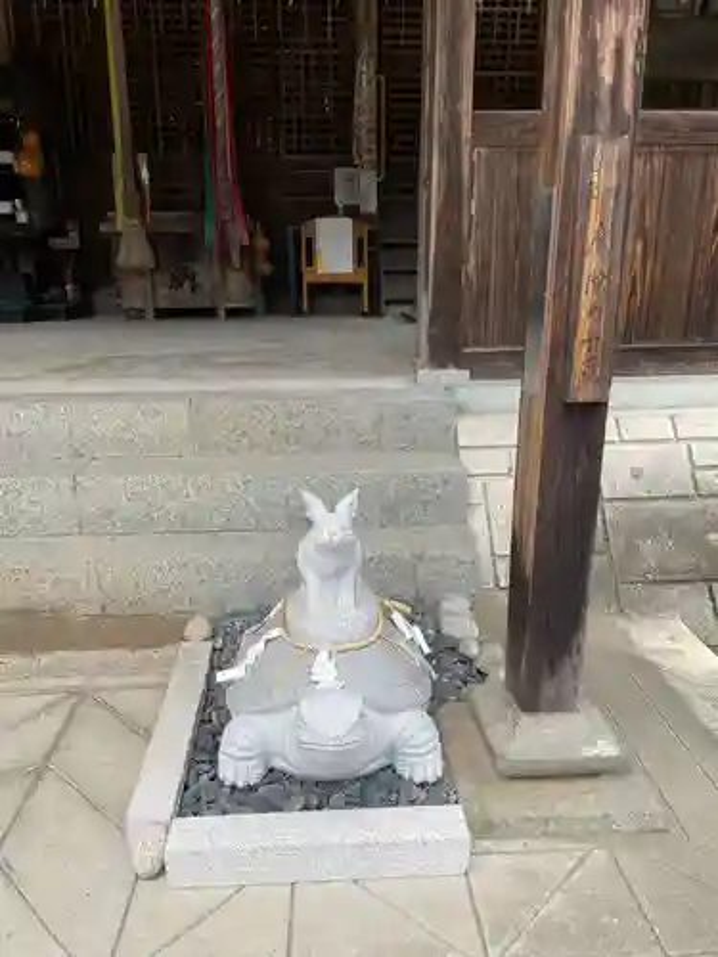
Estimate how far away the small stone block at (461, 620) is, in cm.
364.3
